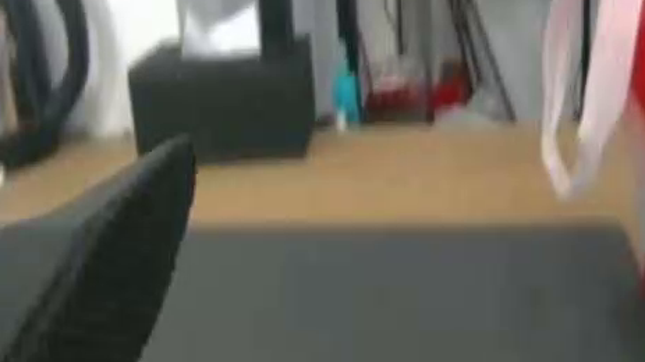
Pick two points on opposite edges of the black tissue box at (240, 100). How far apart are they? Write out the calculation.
Physical size ≈ 21.1 cm
Opposite edges: (132, 104), (314, 98)
Size in pixels = sqrt((314 - 132)^2 + (104 - 98)^2) = 182 px
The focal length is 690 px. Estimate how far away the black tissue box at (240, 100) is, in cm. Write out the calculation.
Distance = focal length * physical size / size in pixels = 690 * 21.1 / 182 = 80.0 cm
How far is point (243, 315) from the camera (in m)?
0.541
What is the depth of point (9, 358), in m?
0.074
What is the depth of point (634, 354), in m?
0.478
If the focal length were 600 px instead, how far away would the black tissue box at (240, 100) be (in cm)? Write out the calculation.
Distance = focal length * physical size / size in pixels = 600 * 21.1 / 182 = 69.6 cm
